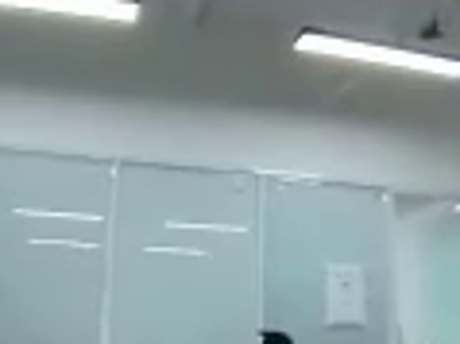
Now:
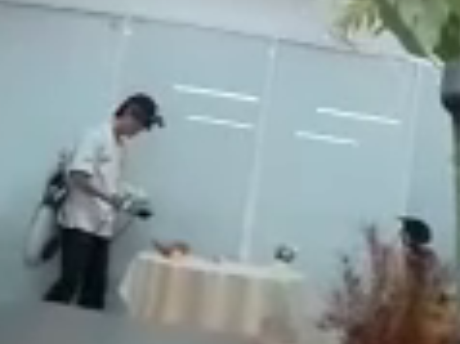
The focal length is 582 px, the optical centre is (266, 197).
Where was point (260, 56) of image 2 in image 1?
[103, 179]
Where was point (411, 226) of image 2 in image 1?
[272, 339]
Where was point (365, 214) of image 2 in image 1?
[223, 333]
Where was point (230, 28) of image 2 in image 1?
[69, 153]
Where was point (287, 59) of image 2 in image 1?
[130, 181]
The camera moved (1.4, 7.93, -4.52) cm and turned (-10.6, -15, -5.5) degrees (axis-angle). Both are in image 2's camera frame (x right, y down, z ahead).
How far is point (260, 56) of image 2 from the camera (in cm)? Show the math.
Same point in image 1: (103, 179)
Lens distortion: small
Without the rotation = (103, 179) rotated by (10.6, 15, 5.5) degrees = (265, 63)
Shift in y = 63 - 56 = 7 px, too small to triangulate
Depth ≈ 403.7 cm
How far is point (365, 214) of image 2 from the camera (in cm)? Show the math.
Same point in image 1: (223, 333)
Lens distortion: small
Without the rotation = (223, 333) rotated by (10.6, 15, 5.5) degrees = (368, 226)
Shift in y = 226 - 214 = 12 px
Pixels from centre = 226 - 197 = 29 px
Depth = (focal length · move down - pixels from centre · move ahead) / shift = (582 · 7.93 - 29 · (-4.52)) / 12 = (4615.26 - (-131.08)) / 12 = 4746.34 / 12 = 395.5 cm
